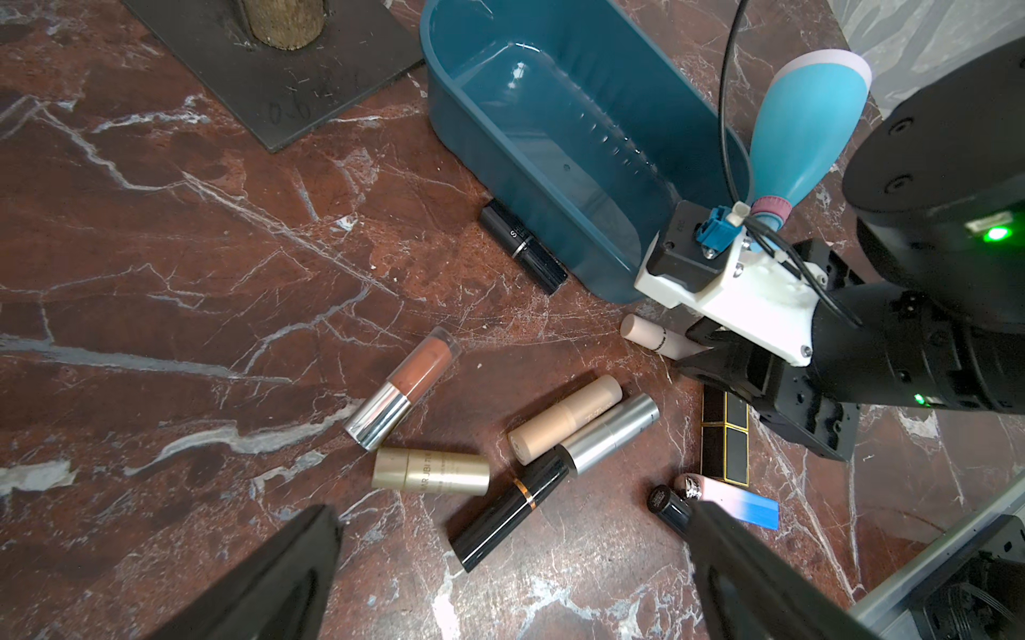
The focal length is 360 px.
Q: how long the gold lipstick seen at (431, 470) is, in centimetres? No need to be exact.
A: Roughly 6 centimetres.
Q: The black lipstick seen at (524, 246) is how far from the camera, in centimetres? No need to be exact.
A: It's roughly 25 centimetres from the lens.
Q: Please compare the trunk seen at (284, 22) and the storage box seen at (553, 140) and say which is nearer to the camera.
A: The trunk.
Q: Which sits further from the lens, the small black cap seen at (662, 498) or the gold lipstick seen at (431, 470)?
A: The small black cap.
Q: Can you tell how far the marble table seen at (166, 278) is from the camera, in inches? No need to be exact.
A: The camera is 8 inches from the marble table seen at (166, 278).
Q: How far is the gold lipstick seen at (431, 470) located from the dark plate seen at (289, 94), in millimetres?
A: Best guess: 248 millimetres.
